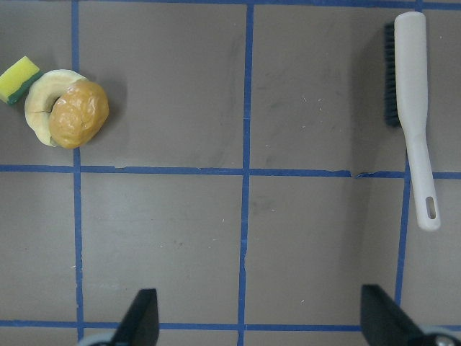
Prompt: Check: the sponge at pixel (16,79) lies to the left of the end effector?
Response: Yes

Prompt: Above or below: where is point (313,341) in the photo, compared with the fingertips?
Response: Below

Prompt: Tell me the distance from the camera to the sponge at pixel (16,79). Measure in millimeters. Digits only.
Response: 429

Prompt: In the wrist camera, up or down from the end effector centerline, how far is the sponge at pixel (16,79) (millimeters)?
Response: up: 151

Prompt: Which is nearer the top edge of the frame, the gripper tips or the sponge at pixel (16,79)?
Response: The sponge at pixel (16,79)

